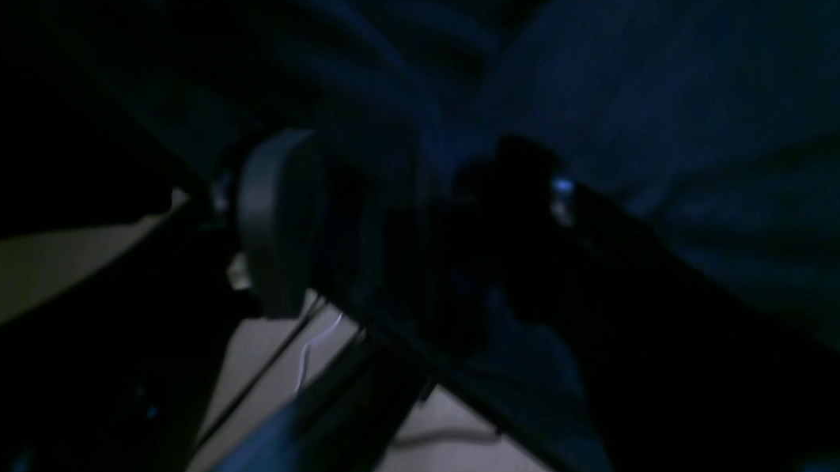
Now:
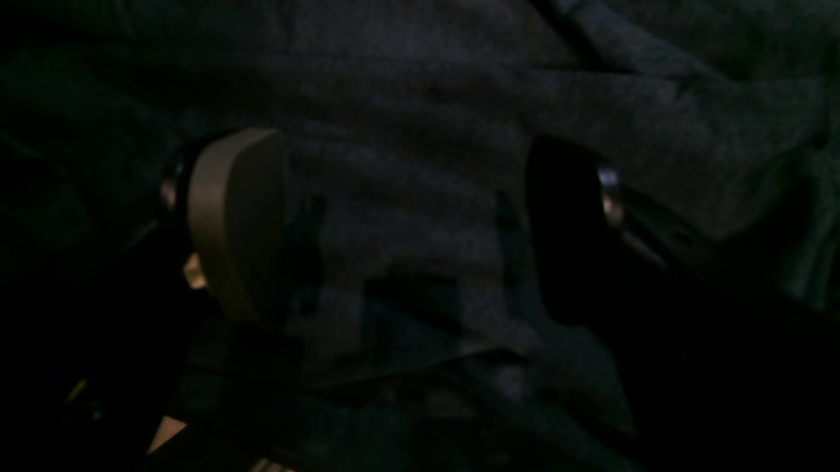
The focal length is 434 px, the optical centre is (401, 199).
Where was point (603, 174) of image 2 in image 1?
on the gripper
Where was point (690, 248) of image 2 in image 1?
on the gripper
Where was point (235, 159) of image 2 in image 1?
on the gripper
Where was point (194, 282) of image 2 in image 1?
on the gripper
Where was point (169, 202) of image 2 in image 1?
on the gripper
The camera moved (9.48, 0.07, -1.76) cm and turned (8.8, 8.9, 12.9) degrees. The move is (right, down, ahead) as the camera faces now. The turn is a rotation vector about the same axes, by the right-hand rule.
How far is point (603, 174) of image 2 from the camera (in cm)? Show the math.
Match in image 1: it moves with the camera, so can't triangulate
Depth: about 7.1 cm
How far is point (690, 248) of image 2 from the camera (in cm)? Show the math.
Match in image 1: it moves with the camera, so can't triangulate
Depth: about 6.2 cm
